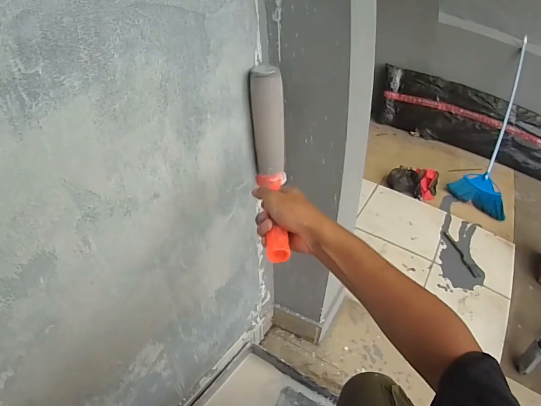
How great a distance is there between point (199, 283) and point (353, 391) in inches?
15.33

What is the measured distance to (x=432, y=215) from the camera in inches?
66.12

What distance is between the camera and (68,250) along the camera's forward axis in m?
0.430

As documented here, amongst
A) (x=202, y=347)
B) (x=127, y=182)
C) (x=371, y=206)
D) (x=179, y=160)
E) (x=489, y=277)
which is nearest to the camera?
(x=127, y=182)

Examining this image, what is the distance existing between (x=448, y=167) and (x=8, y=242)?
6.774 feet

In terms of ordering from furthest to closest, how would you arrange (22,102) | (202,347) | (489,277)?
(489,277), (202,347), (22,102)

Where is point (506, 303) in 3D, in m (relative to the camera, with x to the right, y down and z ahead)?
(0.987, 0.359, 1.273)

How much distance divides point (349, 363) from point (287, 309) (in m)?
0.260

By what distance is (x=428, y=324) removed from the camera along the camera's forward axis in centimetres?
40.0

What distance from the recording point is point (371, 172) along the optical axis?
6.414 ft

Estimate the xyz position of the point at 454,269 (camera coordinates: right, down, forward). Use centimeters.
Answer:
(76.6, 24.4, 139.3)

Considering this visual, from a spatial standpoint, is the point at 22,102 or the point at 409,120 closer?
the point at 22,102

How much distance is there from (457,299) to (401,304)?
3.522 ft

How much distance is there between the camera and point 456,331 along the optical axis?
0.390 metres

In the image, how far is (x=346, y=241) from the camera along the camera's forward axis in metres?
0.456

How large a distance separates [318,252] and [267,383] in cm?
64.8

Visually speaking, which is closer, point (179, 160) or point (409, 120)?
point (179, 160)

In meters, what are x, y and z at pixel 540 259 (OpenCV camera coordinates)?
(1.403, 0.221, 1.536)

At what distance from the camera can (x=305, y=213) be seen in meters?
0.484

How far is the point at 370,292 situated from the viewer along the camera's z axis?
439 millimetres

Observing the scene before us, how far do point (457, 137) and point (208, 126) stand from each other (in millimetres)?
2099

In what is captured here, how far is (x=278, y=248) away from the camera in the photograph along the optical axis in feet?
1.563
